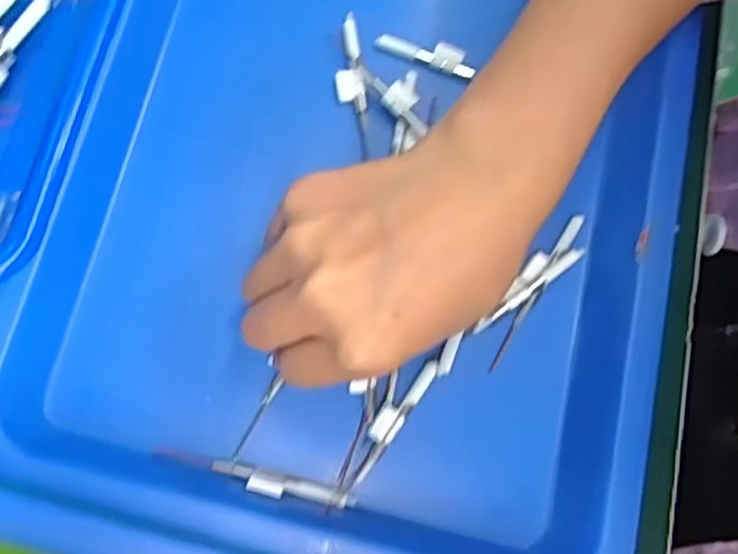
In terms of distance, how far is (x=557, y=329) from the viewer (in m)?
0.323

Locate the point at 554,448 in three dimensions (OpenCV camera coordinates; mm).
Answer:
(77, 72, 311)

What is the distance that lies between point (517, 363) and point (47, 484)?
0.651ft

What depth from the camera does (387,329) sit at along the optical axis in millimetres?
233

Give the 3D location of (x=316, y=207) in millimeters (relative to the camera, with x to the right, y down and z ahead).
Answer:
(-19, -24, 245)

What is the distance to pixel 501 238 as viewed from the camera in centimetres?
24.5

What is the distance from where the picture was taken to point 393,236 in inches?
9.30

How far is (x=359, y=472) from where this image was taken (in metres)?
0.299

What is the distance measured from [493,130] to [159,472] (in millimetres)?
181

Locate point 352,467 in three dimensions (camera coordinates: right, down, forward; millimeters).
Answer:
(-8, 79, 300)

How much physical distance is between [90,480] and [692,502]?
28.9 cm

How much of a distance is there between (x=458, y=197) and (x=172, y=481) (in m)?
0.154

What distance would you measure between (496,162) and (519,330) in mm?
100

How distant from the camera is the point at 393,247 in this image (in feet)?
0.771

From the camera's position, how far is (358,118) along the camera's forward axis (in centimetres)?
33.5

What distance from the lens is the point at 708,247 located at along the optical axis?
13.87 inches

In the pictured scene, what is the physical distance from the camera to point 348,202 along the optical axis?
0.245 metres

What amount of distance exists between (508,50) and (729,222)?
0.148 m
